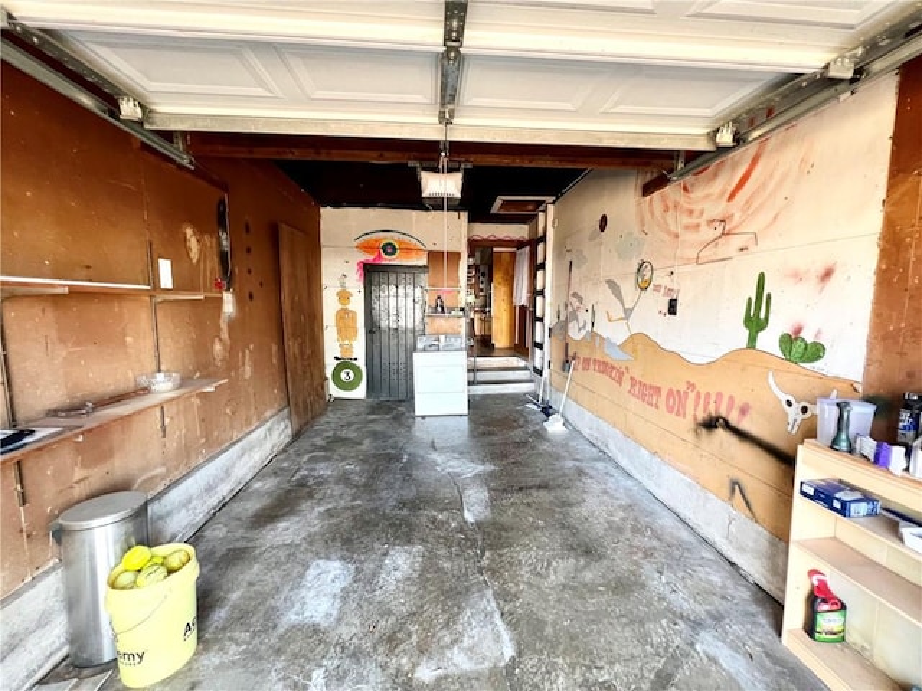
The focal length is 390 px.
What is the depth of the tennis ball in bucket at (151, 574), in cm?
149.9
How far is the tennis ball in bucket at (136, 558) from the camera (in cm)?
154.4
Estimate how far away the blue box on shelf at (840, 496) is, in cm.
147.3
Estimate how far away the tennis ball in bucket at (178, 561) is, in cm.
161.4
